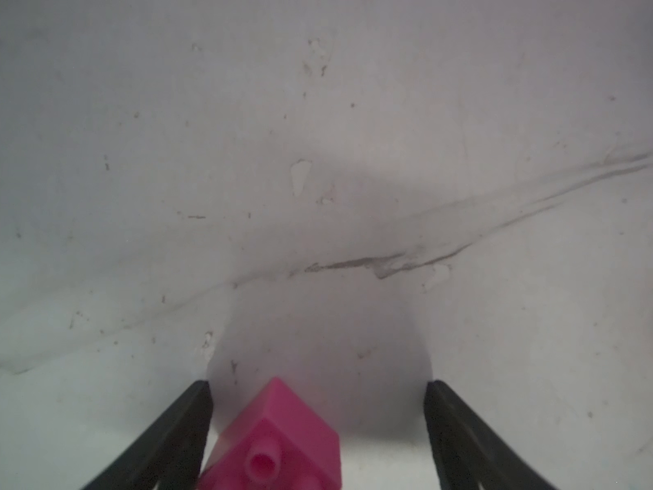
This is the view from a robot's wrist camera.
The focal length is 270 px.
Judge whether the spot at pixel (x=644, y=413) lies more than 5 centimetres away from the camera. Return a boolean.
True
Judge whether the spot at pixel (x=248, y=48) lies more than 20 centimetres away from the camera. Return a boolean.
False
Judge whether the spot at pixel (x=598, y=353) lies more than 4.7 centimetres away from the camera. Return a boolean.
True
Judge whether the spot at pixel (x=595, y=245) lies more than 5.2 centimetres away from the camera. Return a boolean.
True
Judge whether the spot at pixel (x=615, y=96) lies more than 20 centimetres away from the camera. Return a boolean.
False
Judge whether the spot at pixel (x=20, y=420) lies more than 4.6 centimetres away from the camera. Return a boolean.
True
